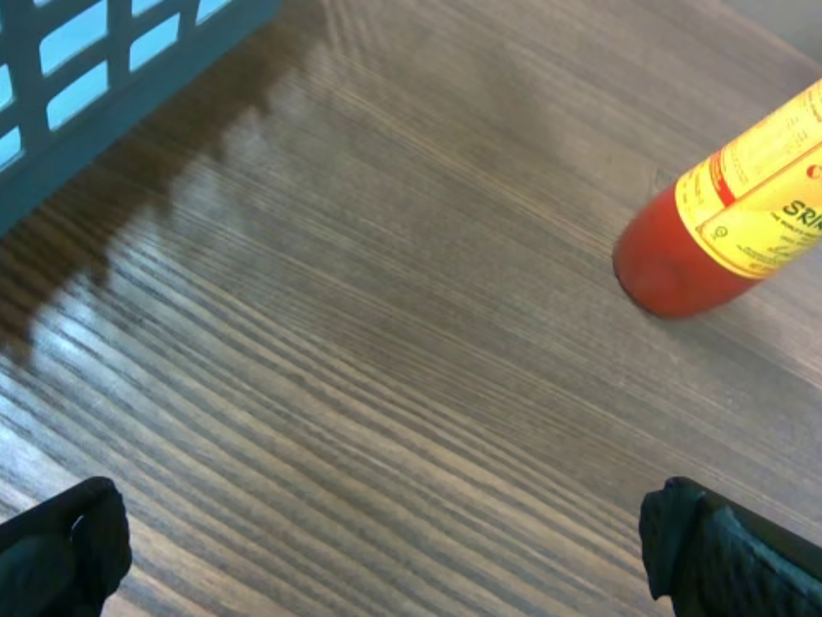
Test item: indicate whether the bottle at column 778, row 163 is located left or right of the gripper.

right

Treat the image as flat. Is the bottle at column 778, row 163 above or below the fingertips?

above

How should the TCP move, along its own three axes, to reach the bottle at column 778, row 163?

5.8 inches to the right, 1.2 inches up and 5.6 inches forward

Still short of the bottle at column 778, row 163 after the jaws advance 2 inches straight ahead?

yes

